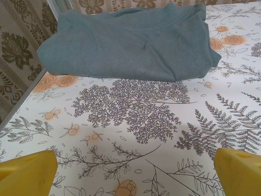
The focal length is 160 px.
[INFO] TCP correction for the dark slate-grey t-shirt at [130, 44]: left 4 millimetres, up 42 millimetres
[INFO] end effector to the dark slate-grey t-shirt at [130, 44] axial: 164 millimetres
